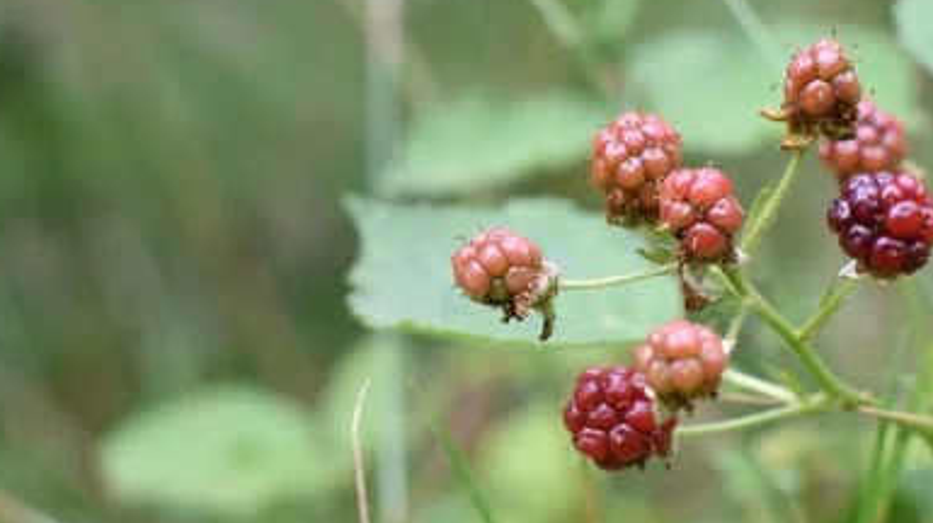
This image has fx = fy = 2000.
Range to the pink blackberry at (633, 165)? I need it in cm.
24.1
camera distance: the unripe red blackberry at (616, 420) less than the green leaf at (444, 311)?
Yes
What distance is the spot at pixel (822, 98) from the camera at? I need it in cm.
23.5
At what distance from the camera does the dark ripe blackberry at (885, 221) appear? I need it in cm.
23.6
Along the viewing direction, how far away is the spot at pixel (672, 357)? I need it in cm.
22.5
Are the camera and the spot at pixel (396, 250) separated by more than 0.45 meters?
No
